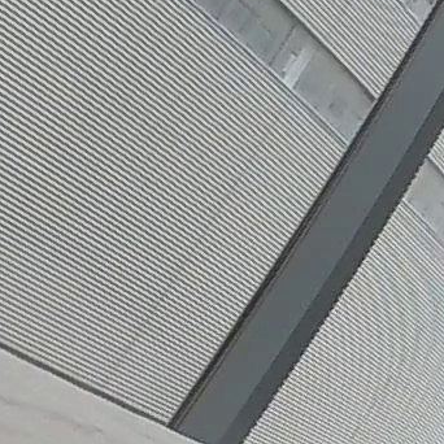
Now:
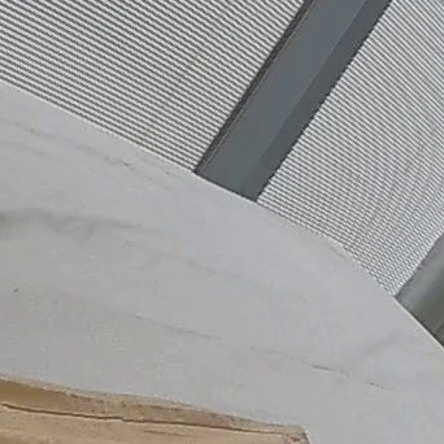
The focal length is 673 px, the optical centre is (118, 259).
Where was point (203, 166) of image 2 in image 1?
[184, 415]
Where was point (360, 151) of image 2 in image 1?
[347, 389]
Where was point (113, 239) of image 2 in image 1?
out of view
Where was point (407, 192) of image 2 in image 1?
[396, 426]
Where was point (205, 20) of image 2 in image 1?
[188, 262]
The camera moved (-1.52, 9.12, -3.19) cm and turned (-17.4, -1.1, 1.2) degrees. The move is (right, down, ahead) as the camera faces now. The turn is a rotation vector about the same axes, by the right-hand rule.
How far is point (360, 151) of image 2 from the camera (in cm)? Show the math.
Same point in image 1: (347, 389)
Lens distortion: too large to triangulate
Estimated depth ≈ 161.6 cm
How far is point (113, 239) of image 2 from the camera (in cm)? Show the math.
Same point in image 1: out of view, so can't triangulate
Estimated depth ≈ 74.5 cm
